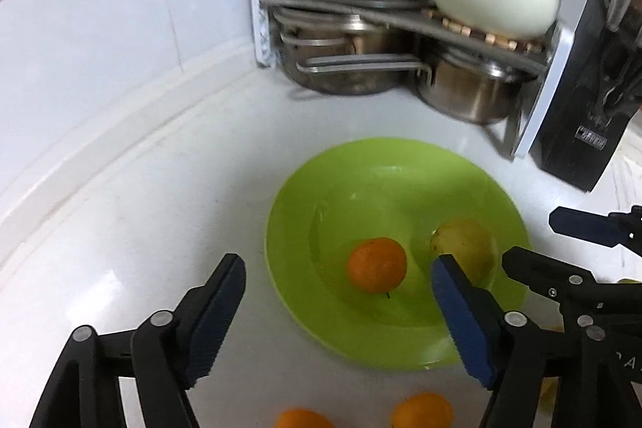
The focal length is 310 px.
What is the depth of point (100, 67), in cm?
25.3
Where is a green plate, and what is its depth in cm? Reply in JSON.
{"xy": [293, 199], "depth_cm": 25.4}
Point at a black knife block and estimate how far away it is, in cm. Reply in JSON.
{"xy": [594, 120], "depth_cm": 24.7}
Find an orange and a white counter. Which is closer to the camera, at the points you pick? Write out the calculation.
Orange: pixel (377, 264), depth ≈ 19.0 cm
White counter: pixel (119, 219), depth ≈ 24.9 cm
Compare the depths: 19.0 < 24.9
Closer to the camera: orange
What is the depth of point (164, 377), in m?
0.050
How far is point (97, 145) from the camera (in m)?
0.278
